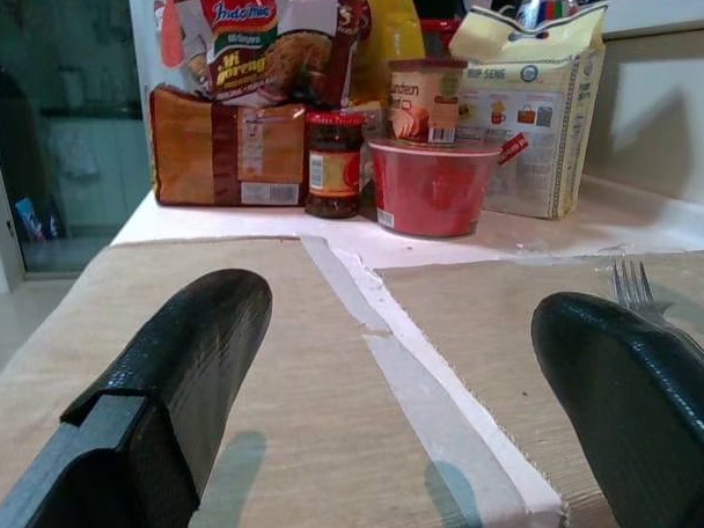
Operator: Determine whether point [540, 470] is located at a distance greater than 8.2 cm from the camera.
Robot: yes
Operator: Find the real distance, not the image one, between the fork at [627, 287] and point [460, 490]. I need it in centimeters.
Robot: 25.3 cm
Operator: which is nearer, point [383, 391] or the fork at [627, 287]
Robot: point [383, 391]
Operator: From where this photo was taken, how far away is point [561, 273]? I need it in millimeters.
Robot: 371 mm
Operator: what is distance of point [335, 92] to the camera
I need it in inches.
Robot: 20.5 in
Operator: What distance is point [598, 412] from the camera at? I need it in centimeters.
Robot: 8.0 cm
